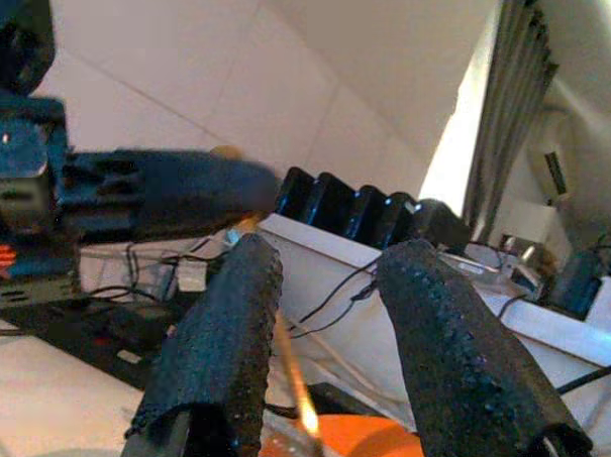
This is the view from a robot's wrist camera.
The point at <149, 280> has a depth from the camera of 74.6 centimetres.
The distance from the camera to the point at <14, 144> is 10.2 centimetres.
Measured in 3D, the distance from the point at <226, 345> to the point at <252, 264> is 2.3 centimetres.
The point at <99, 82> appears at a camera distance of 60.8 centimetres.
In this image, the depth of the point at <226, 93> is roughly 76.6 centimetres.
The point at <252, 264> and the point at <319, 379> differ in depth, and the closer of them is the point at <252, 264>.
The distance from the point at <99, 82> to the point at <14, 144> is 59.5 centimetres.
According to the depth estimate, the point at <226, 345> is 6.3 centimetres from the camera.
